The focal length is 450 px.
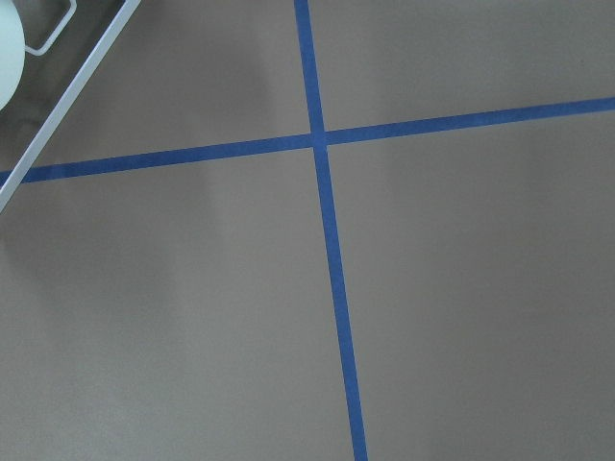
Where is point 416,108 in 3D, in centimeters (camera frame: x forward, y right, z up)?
(32.9, 8.0, 9.2)

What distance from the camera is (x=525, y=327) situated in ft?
1.118

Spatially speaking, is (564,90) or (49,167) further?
(564,90)

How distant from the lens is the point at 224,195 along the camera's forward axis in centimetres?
32.2

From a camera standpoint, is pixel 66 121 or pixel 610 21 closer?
pixel 66 121

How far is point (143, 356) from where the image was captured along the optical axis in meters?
0.323

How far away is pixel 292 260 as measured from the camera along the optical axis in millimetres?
327

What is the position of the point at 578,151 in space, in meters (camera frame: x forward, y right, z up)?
(0.338, 0.205, 0.062)

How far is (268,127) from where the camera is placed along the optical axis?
1.057 ft

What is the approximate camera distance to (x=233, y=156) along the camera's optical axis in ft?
1.055

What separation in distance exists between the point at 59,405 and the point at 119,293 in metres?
0.092

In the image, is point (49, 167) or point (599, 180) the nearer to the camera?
point (49, 167)

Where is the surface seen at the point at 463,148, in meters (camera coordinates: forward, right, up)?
(0.332, 0.116, 0.063)

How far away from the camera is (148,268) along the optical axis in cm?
32.1

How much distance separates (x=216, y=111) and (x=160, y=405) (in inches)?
8.53

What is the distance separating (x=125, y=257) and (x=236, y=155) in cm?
10.8

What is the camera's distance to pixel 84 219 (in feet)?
1.038

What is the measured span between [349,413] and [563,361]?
6.71 inches

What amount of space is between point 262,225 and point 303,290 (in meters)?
0.056

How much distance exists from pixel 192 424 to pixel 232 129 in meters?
0.218

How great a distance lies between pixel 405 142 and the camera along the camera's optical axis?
0.329m
